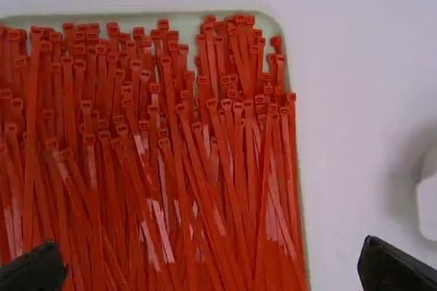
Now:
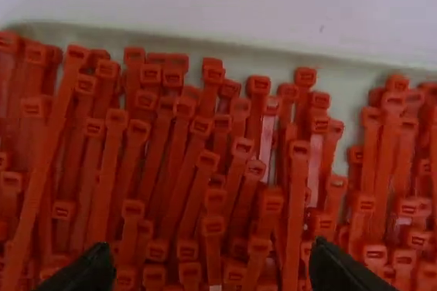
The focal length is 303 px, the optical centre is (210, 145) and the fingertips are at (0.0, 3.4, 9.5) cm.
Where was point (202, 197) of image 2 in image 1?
[120, 92]
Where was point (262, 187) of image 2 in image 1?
[150, 82]
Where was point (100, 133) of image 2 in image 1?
[59, 70]
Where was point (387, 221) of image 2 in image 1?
[215, 87]
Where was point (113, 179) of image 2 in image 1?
[72, 92]
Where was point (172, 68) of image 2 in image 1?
[90, 31]
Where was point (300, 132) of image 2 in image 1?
[165, 52]
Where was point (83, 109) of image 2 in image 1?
[47, 60]
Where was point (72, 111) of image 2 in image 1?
[41, 61]
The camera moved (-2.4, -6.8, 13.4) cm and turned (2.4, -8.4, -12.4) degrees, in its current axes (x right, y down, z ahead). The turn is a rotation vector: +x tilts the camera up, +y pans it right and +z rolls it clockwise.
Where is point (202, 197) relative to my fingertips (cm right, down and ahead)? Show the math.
Same point in image 1: (120, 92)
Lens distortion: small
Corrected for the turn = (120, 92) rotated by (-2.4, 8.4, 12.4) degrees = (178, 94)
Shift in y = 94 - 197 = -103 px
Pixels from centre = 94 - 145 = -51 px
Depth = (focal length × move down - pixels from centre × move ahead) / shift = (303 × (-6.8) - (-51) × 13.4) / (-103) = (-2060.4 - (-683.4)) / (-103) = -1377 / (-103) = 13.4 cm
Right of the camera = (x - centre x) × depth / focal length = (202 - 210) × 13.4 / 303 = -0.4 cm
Down from the camera = (y - centre y) × depth / focal length = (197 - 145) × 13.4 / 303 = 2.3 cm
Offset = (right, down, depth) - fingertips = (-0.4, 2.3, 13.4) - (0.0, 3.4, 9.5) = (-0.4, -1.1, 3.9) cm
Between the fingers? no
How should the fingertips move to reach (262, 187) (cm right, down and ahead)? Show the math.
Same point in image 1: (150, 82)
Lens distortion: small
Corrected for the turn = (150, 82) rotated by (-2.4, 8.4, 12.4) degrees = (208, 89)
Shift in y = 89 - 187 = -98 px
Pixels from centre = 89 - 145 = -56 px
Depth = (focal length × move down - pixels from centre × move ahead) / shift = (303 × (-6.8) - (-56) × 13.4) / (-98) = (-2060.4 - (-750.4)) / (-98) = -1310 / (-98) = 13.4 cm
Right of the camera = (x - centre x) × depth / focal length = (262 - 210) × 13.4 / 303 = 2.3 cm
Down from the camera = (y - centre y) × depth / focal length = (187 - 145) × 13.4 / 303 = 1.9 cm
Offset = (right, down, depth) - fingertips = (2.3, 1.9, 13.4) - (0.0, 3.4, 9.5) = (2.3, -1.5, 3.9) cm
Between the fingers? no
